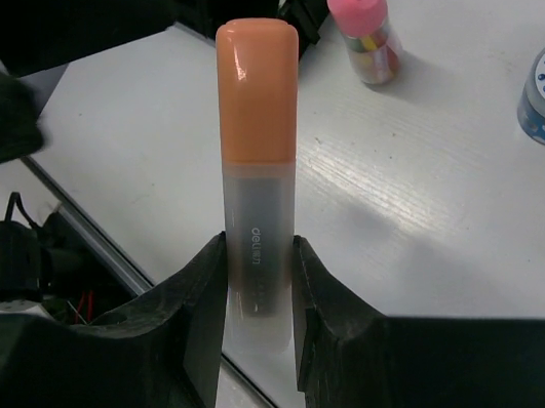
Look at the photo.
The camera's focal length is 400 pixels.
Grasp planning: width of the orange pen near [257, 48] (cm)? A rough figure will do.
2 centimetres.

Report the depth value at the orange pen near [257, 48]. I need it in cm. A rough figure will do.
11 centimetres.

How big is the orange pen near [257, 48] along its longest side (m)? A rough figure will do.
0.11 metres.

